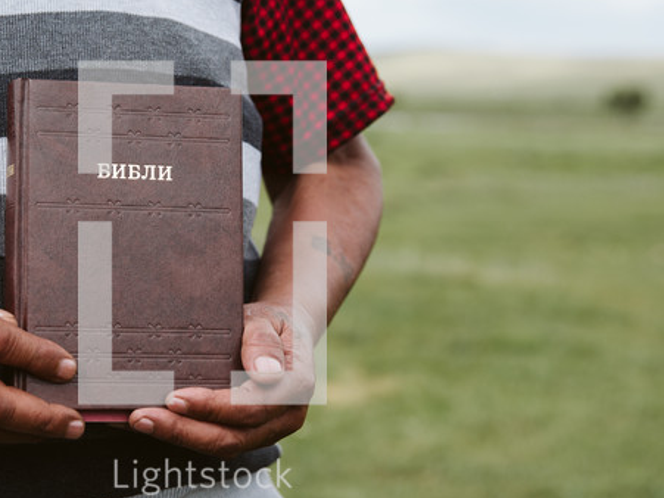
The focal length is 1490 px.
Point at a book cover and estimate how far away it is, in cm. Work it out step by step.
Position in the image: (127, 239)
Edge pixels: (115, 97), (142, 404)
Apparent span = √((142 - 115)² + (404 - 97)²) = 308 px
Physical span ≈ 19.3 cm
Distance from the camera = focal length · physical span / apparent span = 1490 · 19.3 / 308 = 93.4 cm
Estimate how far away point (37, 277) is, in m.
0.924
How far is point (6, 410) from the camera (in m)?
0.895
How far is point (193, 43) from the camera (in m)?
1.032
